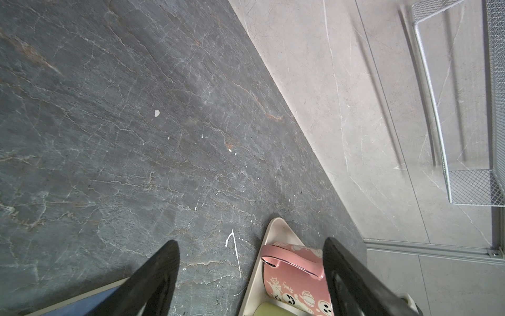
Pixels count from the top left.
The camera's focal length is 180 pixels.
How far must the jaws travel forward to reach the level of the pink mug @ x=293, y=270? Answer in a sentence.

Projected onto the approach axis, the distance from the fingertips to the pink mug @ x=293, y=270 comes to 4.1 in.

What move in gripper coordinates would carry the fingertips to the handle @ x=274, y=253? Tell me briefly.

You'd move 1.4 in right, 6.6 in down and 4.5 in forward.

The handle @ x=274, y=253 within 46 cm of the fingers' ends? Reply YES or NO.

YES.

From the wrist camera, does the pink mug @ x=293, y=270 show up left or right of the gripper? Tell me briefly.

Measured against the claw, the pink mug @ x=293, y=270 lies right.

